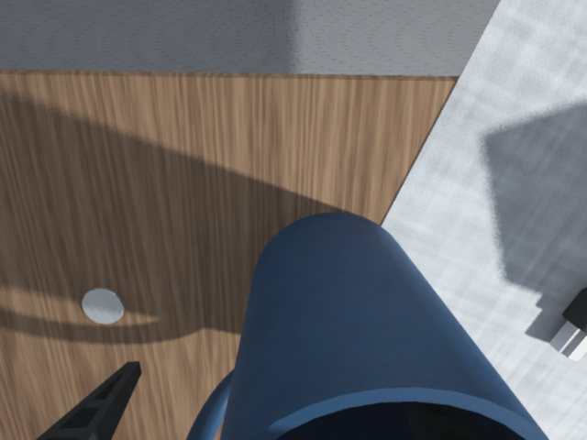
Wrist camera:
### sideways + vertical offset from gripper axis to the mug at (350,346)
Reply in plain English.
Relative to where the gripper currently aims, the mug at (350,346) lies 0.8 in right and 1.3 in up.

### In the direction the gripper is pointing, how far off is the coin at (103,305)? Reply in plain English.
Depth-wise, along the approach, the coin at (103,305) lies in front of the fingers by 2.0 in.

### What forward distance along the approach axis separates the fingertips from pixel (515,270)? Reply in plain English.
Depth-wise, along the approach, pixel (515,270) lies in front of the fingers by 2.1 in.

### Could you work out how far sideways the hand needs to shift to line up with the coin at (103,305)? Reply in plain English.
To be in line with the coin at (103,305), the fingertips should slide 3.1 in left.

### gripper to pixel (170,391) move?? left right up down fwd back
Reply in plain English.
The displacement from the fingertips to pixel (170,391) in the end-effector frame is 2.2 in left, 2.6 in down and 2.1 in forward.

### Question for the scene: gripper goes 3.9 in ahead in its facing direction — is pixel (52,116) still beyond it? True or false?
False.

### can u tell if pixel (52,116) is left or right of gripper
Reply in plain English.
To center on pixel (52,116), the arm must translate left.

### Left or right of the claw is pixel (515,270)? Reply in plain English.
In the photo, pixel (515,270) is found to the right of the gripper.

